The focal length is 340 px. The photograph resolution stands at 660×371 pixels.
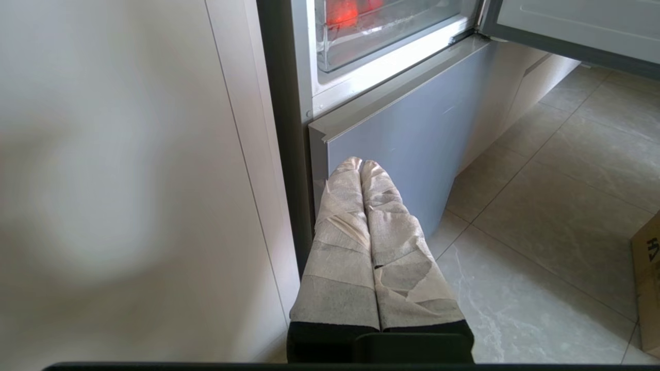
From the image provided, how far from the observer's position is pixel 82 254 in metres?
0.426

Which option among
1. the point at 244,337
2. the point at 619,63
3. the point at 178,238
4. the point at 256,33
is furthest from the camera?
the point at 244,337

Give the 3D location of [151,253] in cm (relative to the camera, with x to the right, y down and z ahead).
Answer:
(-25.9, 9.7, 50.2)

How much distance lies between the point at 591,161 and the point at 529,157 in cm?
31.2

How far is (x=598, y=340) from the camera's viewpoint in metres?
1.095

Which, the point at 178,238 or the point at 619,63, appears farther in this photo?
the point at 619,63

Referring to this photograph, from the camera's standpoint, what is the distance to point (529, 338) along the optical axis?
1101mm

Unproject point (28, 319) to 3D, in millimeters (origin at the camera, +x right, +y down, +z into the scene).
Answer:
(-369, 163, 421)

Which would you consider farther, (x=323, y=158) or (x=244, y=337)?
(x=244, y=337)

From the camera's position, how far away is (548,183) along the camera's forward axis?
1.601m

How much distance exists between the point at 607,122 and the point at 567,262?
45.11 inches

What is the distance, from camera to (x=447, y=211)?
1.483 m

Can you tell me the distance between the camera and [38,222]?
36.9 cm

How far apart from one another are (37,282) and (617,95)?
286.7 cm

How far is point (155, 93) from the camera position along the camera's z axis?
382 millimetres

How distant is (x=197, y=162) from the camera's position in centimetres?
47.3

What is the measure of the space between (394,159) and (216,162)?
39.2cm

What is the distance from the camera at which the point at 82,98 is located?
33.5cm

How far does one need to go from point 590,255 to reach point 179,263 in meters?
1.494

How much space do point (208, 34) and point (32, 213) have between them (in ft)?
0.887

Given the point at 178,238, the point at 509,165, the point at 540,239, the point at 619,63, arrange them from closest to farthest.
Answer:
1. the point at 178,238
2. the point at 619,63
3. the point at 540,239
4. the point at 509,165

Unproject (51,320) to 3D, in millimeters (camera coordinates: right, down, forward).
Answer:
(-360, 174, 444)
